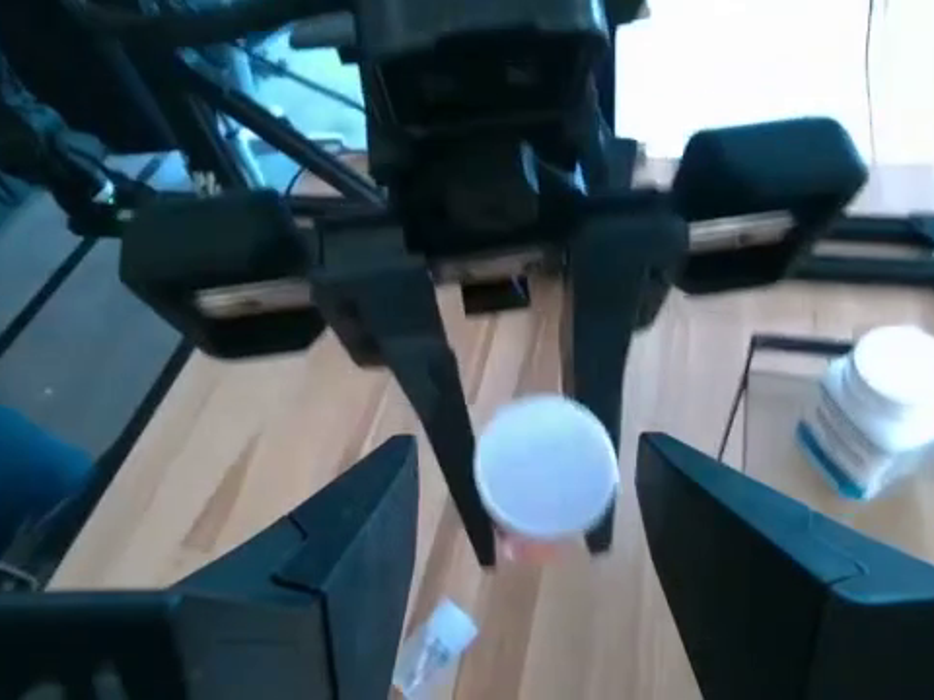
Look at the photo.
Lateral offset, tool tip to the small bottle at (878, 415)?
1. 16.4 centimeters to the left
2. 16.4 centimeters to the right
Answer: 2
distance camera the small bottle at (878, 415)
1. 17.8 centimeters
2. 27.2 centimeters
Answer: 2
